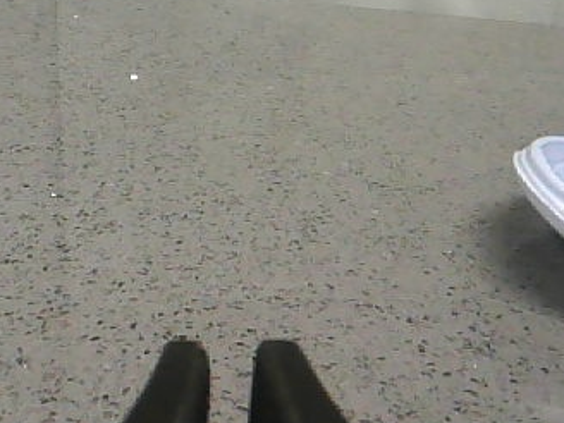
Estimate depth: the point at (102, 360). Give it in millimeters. 244mm.
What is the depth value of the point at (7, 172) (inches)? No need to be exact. 13in.
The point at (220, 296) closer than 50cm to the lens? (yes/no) Yes.
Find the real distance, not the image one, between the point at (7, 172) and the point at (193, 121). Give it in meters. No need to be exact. 0.10m.
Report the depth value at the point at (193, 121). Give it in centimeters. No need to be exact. 40cm.
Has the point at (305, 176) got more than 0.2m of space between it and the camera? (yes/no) Yes.
